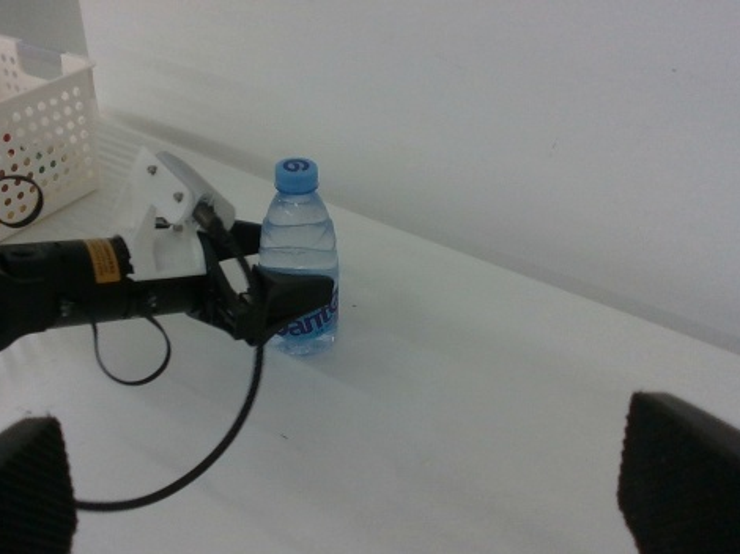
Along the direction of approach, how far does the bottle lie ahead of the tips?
It's 417mm.
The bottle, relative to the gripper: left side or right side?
left
